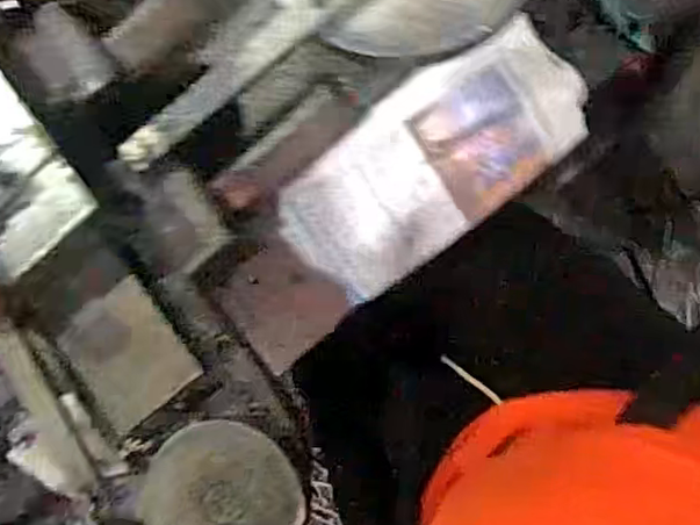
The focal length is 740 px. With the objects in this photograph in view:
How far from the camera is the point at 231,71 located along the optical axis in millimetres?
478

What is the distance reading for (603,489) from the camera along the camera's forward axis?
436 millimetres

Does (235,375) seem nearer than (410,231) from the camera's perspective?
Yes

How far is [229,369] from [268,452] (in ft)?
0.201

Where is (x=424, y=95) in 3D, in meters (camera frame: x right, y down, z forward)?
(0.056, -0.121, 0.551)

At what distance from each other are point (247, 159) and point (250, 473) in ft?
0.650

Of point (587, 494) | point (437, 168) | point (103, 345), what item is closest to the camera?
point (587, 494)

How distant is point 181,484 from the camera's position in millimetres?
453

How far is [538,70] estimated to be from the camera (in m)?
0.555

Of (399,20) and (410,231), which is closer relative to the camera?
(399,20)

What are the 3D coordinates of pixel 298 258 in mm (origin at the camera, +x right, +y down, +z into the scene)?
(-39, -2, 591)

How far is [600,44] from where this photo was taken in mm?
593

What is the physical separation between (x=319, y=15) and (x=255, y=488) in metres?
0.285

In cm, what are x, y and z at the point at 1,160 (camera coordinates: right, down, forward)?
(-19.3, -5.5, 44.6)

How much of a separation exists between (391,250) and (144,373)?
215mm

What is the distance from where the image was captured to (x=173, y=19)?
0.508 m

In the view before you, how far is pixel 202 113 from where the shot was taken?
0.485m

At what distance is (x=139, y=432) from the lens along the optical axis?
0.476 meters

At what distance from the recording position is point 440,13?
0.465m

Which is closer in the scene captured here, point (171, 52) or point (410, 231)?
point (171, 52)

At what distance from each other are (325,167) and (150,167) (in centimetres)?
13.1

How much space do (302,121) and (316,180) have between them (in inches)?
3.18

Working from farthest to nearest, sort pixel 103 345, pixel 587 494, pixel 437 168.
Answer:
pixel 437 168 → pixel 103 345 → pixel 587 494
